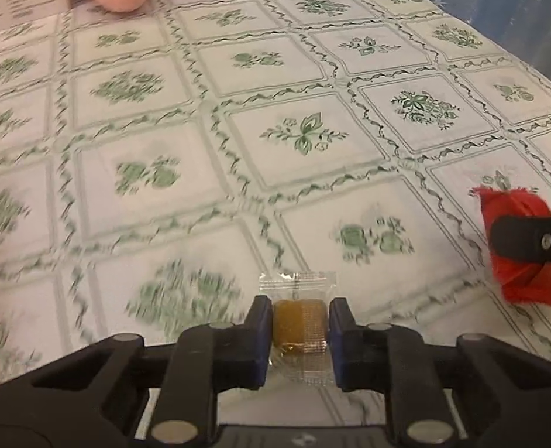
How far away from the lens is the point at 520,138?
0.287m

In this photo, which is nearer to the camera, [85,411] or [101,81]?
[85,411]

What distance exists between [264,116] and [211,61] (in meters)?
0.078

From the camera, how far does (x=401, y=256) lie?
21.8 centimetres

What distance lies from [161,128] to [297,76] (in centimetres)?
11.0

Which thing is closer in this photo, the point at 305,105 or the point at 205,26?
the point at 305,105

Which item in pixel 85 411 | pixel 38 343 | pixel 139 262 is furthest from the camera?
pixel 139 262

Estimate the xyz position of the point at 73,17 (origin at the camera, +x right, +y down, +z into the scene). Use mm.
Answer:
(-210, -206, 377)

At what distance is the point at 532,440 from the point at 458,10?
897mm

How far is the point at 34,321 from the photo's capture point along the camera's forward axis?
0.606 ft

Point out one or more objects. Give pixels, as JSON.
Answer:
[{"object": "clear wrapper", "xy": [298, 329]}]

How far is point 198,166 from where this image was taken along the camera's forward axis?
25.1 centimetres

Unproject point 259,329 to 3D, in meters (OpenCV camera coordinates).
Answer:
(-0.004, 0.027, 0.109)

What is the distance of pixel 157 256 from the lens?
0.693 ft

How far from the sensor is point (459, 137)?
281 mm

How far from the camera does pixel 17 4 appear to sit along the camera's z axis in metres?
0.361

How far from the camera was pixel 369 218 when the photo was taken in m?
0.232

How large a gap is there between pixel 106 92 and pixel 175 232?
13.9cm
